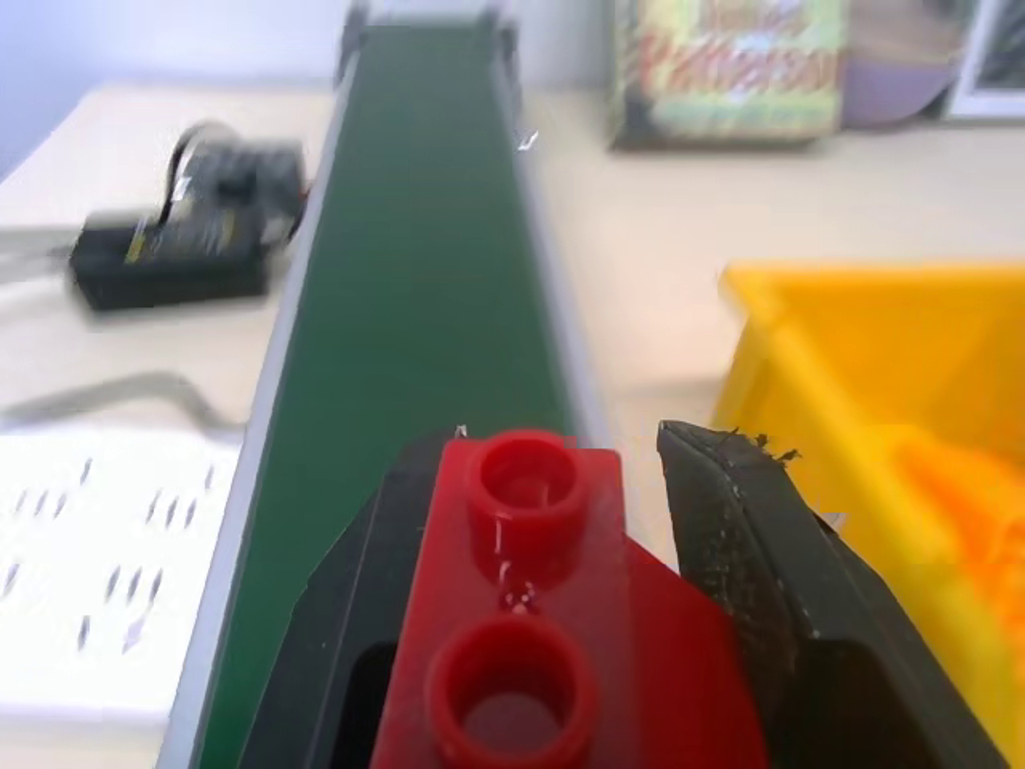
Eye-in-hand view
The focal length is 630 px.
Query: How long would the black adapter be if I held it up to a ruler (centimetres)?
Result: 8.9
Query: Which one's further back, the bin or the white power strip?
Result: bin
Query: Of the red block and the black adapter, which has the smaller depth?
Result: red block
